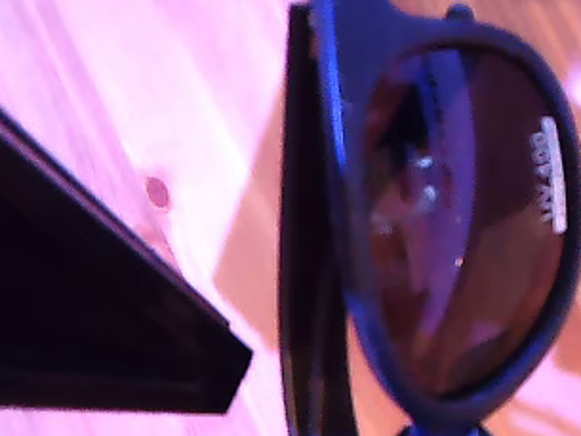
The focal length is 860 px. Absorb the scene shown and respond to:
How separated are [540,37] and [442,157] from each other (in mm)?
121

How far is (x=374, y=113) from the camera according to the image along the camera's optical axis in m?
0.112

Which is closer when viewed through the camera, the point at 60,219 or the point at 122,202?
the point at 60,219

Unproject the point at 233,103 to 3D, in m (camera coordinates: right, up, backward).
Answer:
(-0.019, 0.039, -0.306)

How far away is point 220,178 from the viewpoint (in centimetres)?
31.6

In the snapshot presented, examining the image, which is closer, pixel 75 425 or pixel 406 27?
pixel 406 27

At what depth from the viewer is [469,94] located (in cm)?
12.1

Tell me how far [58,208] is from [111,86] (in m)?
0.252

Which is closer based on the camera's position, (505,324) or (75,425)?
(505,324)

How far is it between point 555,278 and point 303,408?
0.142 ft

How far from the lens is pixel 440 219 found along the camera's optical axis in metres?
0.119

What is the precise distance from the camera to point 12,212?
105mm

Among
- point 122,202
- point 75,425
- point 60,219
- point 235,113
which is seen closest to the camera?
point 60,219

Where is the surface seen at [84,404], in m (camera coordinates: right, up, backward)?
(-0.026, -0.024, -0.113)

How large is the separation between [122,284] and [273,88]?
0.187 meters

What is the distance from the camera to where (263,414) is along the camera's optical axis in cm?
31.6

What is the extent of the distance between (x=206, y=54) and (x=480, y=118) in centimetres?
20.3

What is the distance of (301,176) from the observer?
0.383 ft

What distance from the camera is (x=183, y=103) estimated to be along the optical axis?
1.060 feet

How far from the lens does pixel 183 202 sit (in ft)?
1.083

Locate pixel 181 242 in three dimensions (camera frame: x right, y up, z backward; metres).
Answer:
(-0.040, -0.010, -0.334)

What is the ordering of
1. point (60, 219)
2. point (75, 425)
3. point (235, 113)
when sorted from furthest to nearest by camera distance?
point (75, 425), point (235, 113), point (60, 219)

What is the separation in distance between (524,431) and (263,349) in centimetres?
10.5
